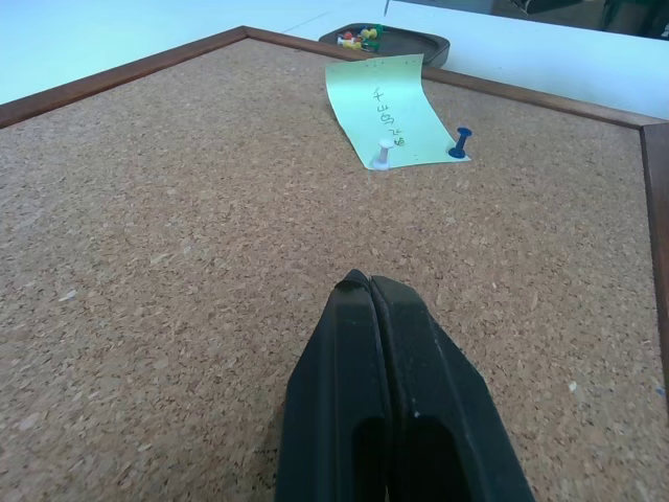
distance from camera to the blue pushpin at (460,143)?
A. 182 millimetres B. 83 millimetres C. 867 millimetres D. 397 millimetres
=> A.
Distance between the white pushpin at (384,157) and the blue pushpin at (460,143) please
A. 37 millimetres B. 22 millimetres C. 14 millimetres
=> A.
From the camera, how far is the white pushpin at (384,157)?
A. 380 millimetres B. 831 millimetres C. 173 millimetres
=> C.
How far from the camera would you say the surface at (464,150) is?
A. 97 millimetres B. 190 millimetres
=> B.
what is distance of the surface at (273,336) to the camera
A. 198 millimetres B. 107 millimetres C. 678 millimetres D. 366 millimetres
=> B.
